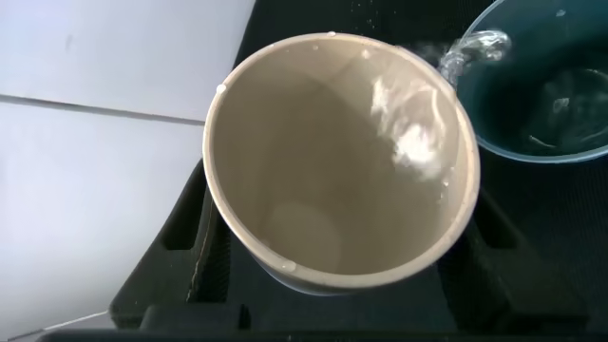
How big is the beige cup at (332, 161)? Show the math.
Real size ≈ 6.8 cm
Edge pixels: (210, 189), (471, 131)
Size in pixels = sqrt((471 - 210)^2 + (189 - 131)^2) = 267 px
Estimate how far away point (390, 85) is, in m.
0.100
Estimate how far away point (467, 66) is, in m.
0.128
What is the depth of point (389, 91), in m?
0.102
